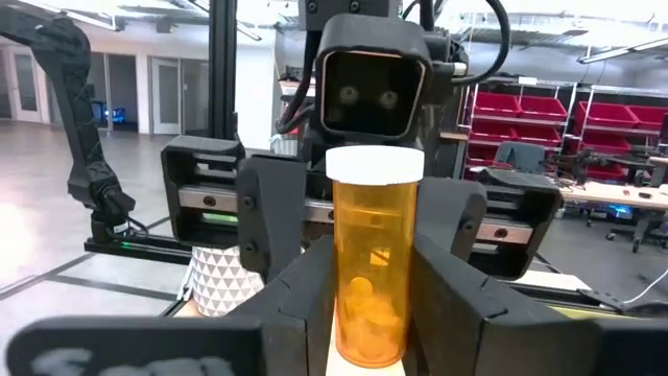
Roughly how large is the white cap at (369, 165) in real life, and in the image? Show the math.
Actual size ~ 2.5 cm
Edges: (326, 165), (423, 165)
Size in the image = 423 - 326 = 97 px
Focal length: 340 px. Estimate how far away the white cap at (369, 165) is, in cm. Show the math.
Distance = focal length * actual size / size in the image = 340 * 2.5 / 97 = 8.8 cm
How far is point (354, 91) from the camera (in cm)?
15.8
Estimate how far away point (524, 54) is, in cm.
442.2
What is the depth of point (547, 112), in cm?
378.7
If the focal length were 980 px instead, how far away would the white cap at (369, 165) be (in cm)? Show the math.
Distance = focal length * actual size / size in the image = 980 * 2.5 / 97 = 25.3 cm
